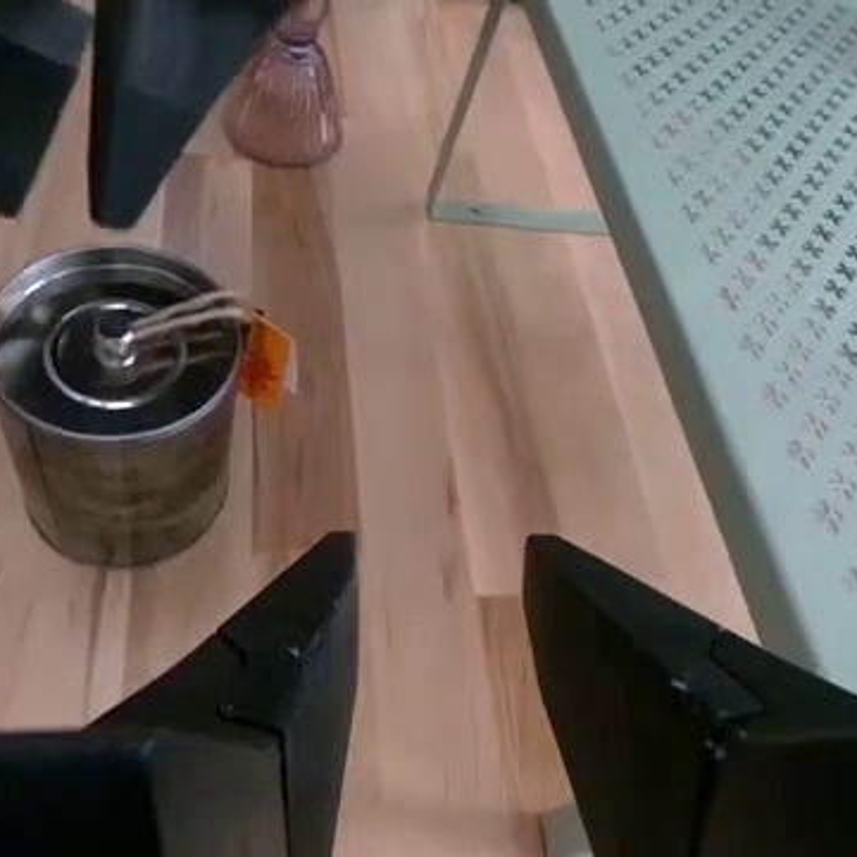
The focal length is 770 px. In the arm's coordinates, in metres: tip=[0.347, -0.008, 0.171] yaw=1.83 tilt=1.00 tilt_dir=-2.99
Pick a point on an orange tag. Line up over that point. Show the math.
Orange tag: at (267, 377)
Going straight down, the gripper lands at: (313, 807)
Offset right in the image: about -0.030 m
Offset up in the image: about 0.128 m
Image right, in the arm's axes = (cos(yaw), sin(yaw)) = (cos(1.83), sin(1.83)) = (-0.256, 0.967)
Image up, in the arm's axes = (-sin(yaw), cos(yaw)) = (-0.967, -0.256)
Move = offset right * image right + offset up * image up = -0.030 * (-0.256, 0.967) + 0.128 * (-0.967, -0.256) = (-0.116, -0.062) m
Target = tip + move = (0.347, -0.008) + (-0.116, -0.062) = (0.231, -0.070) m
Length of the move = sqrt((-0.116)^2 + (-0.062)^2) = 0.132 m
Lined up to begin with (within 0.02 m)? 0.132 >= 0.02, so no
